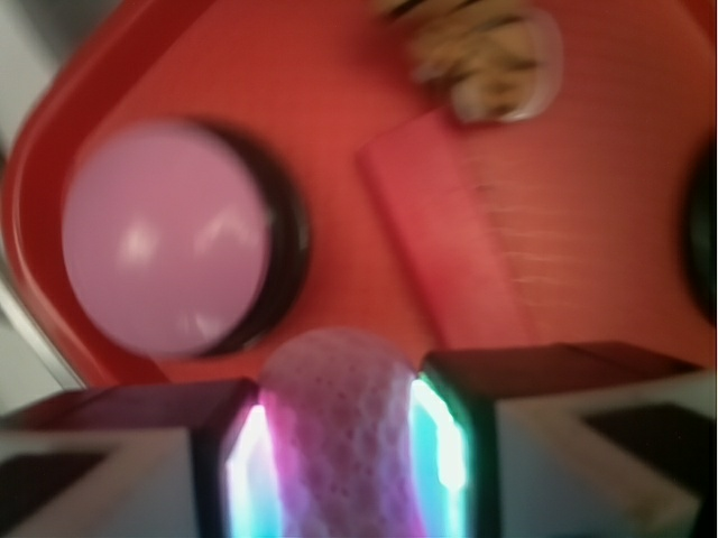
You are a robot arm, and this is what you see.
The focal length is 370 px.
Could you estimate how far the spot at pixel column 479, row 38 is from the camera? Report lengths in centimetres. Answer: 9.4 centimeters
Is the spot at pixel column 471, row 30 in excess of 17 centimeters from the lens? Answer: no
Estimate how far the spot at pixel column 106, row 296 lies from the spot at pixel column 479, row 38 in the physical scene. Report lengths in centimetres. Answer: 13.0 centimeters
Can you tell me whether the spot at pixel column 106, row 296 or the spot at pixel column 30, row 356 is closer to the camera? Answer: the spot at pixel column 106, row 296
